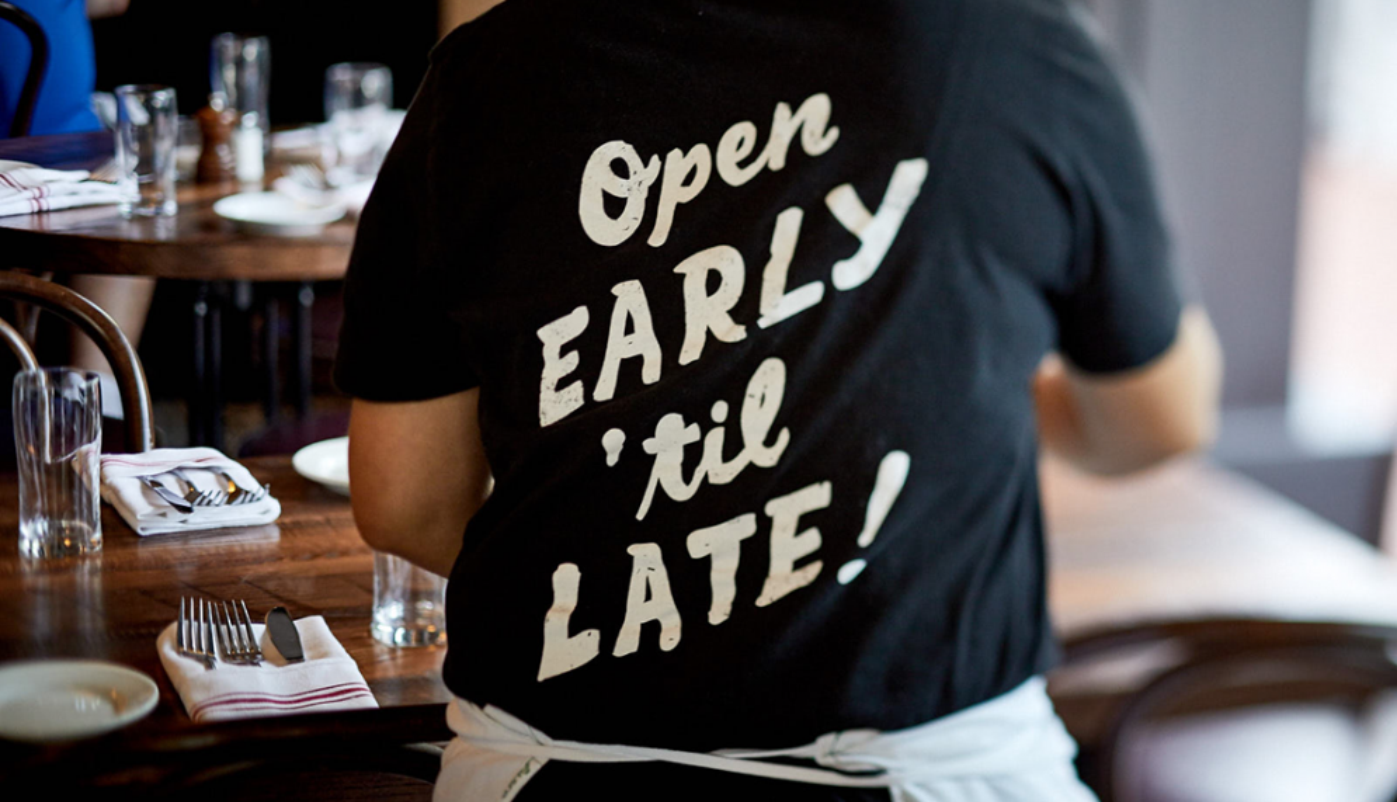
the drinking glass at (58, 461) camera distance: 1.9 m
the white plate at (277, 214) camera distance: 2.5 m
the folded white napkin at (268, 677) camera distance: 1.9 m
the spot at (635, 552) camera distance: 1.8 m
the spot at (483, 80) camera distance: 1.8 m
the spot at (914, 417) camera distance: 1.8 m
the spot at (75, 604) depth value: 1.9 m
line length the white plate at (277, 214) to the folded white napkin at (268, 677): 0.8 m
